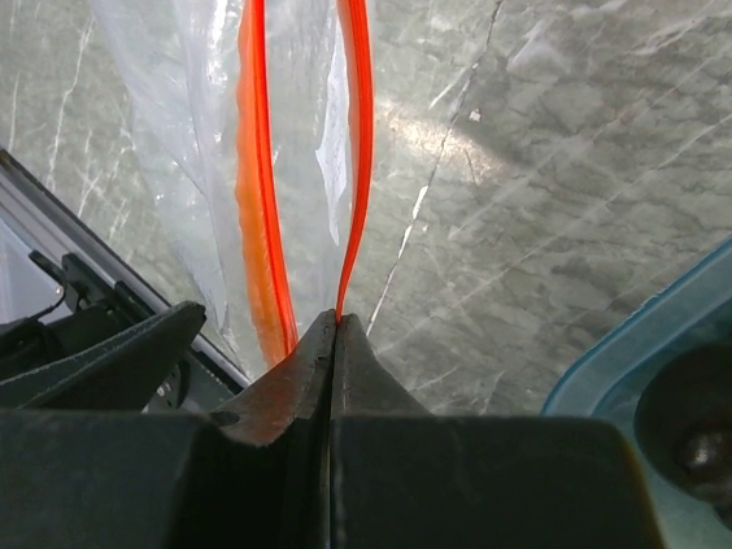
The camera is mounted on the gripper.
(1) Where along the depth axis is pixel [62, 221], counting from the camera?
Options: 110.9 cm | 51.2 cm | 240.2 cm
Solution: 51.2 cm
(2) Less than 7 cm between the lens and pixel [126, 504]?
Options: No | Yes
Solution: Yes
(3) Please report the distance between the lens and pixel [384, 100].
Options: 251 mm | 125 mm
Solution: 251 mm
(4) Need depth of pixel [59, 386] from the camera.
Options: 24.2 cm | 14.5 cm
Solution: 14.5 cm
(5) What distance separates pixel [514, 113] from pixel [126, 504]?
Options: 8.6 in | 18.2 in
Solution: 8.6 in
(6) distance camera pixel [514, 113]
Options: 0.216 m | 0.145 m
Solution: 0.216 m
